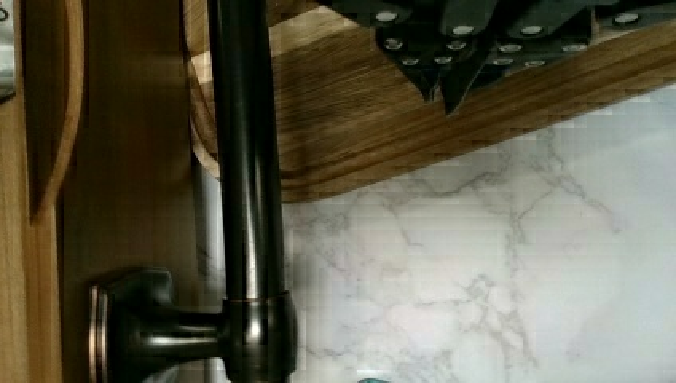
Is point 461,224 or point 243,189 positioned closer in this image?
point 243,189

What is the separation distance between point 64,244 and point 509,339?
19.7 cm

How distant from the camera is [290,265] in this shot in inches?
10.23

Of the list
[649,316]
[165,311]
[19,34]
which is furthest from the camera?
[649,316]

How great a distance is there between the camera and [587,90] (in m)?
0.224

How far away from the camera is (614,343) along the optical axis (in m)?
0.232

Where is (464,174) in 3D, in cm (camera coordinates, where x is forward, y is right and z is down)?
(24.5, 5.9, -0.6)

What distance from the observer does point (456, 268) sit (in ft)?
0.804

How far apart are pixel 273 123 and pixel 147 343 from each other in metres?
0.090

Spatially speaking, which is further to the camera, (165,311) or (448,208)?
(448,208)

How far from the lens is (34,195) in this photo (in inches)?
6.17

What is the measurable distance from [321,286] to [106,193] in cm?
11.7

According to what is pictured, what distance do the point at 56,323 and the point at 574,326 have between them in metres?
0.217

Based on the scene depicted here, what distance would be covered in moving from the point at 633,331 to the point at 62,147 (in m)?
0.252

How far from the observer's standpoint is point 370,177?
0.793 ft

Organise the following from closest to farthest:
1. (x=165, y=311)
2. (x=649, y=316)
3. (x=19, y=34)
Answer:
(x=19, y=34) < (x=165, y=311) < (x=649, y=316)

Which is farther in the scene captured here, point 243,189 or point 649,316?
point 649,316

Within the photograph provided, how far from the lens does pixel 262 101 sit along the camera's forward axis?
18.1 cm

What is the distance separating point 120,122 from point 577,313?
220mm

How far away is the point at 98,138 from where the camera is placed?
7.06 inches

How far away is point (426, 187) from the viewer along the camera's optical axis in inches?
9.78

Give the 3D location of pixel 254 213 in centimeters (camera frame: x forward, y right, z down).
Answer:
(17.7, -3.3, 1.0)

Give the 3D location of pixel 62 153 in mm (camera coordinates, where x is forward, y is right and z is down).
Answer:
(165, -94, -11)
